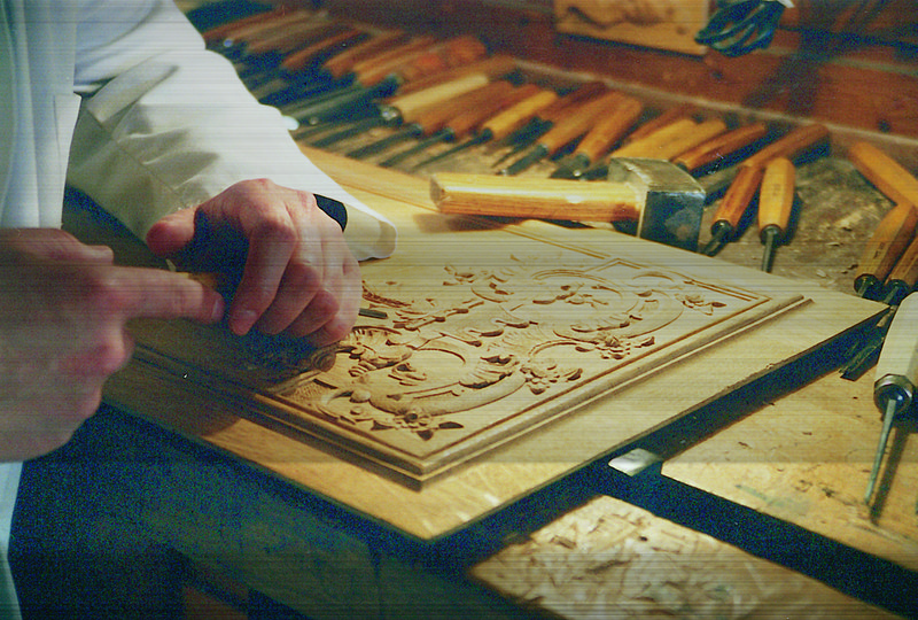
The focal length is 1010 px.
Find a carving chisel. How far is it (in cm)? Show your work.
Location: (427, 80)
Opposite edges: (301, 122), (514, 60)
Span in the image = sqrt((514 - 301)**2 + (122 - 60)**2) = 222 px
Actual span ~ 24.8 cm
Distance = focal length * actual span / span in the image = 1010 * 24.8 / 222 = 112.8 cm
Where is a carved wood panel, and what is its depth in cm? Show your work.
Location: (480, 349)
Opposite edges: (158, 363), (796, 299)
Span in the image = sqrt((796 - 158)**2 + (363 - 299)**2) = 641 px
Actual span ~ 38.7 cm
Distance = focal length * actual span / span in the image = 1010 * 38.7 / 641 = 61.0 cm
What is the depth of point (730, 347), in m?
0.637
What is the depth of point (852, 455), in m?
0.562
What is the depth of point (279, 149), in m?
0.696
